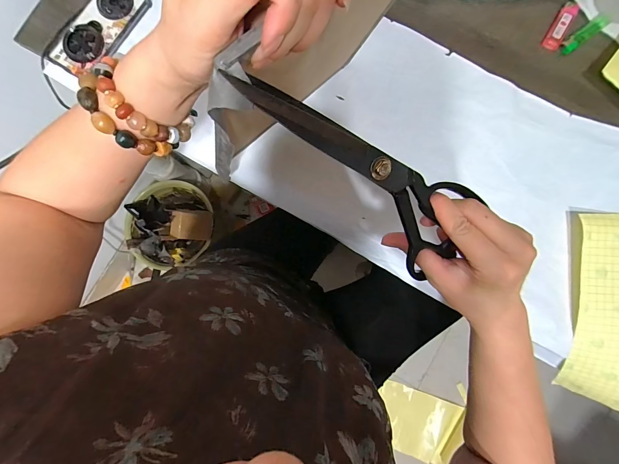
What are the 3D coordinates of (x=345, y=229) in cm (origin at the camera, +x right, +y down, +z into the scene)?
(5.4, -0.3, 46.3)

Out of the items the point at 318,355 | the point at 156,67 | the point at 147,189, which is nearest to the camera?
the point at 156,67

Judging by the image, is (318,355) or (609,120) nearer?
(318,355)

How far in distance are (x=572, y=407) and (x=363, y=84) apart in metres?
1.227

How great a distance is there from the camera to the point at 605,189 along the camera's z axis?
43.3 cm

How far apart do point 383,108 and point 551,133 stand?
9.65 inches

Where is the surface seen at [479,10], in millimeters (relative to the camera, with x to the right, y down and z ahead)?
(258, -336, 475)

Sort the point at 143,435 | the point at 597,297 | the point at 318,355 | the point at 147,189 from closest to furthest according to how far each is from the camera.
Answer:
the point at 143,435 → the point at 318,355 → the point at 597,297 → the point at 147,189

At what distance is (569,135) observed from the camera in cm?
45.0

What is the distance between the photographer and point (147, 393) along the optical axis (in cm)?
18.3

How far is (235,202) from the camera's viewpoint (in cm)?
118.9

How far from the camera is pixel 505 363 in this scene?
284mm

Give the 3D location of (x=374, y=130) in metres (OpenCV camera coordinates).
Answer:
(0.096, -0.149, 0.462)

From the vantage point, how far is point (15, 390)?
0.509 ft

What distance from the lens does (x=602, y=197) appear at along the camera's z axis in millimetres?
432

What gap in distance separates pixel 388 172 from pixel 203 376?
0.186 metres

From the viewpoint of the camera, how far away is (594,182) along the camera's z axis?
0.440m

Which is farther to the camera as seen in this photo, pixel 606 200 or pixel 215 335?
pixel 606 200

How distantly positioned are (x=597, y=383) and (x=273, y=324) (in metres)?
0.472

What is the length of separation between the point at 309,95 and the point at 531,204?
1.176ft

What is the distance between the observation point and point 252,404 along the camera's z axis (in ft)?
0.693

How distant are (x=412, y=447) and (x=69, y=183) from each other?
125.7cm

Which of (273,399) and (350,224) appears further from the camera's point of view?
(350,224)
